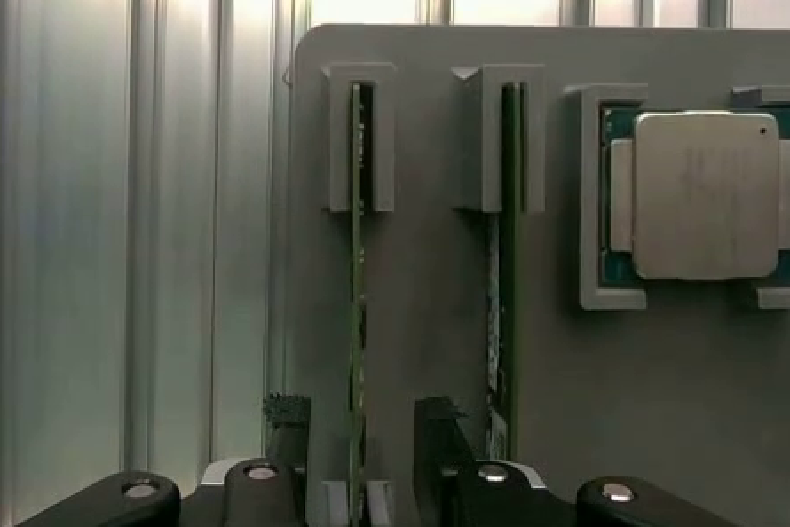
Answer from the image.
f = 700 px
Query: Which one is deeper in the image, the grey holder or the ram?
Result: grey holder
Query: How far apart are the ram @ (x=357, y=228) and the square silver processor chip @ (x=705, y=196) in real space, point to point (millimeters)? Just the number.
Result: 90
Query: What's the range from the camera to the square silver processor chip (millimeters)? Just the number.
Result: 176
Query: The square silver processor chip — how wide is it in reality (millimeters)? Just the number.
Result: 38
Query: The grey holder @ (x=654, y=387) from the bench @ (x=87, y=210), distance (millimeters)? Just the number.
Result: 164
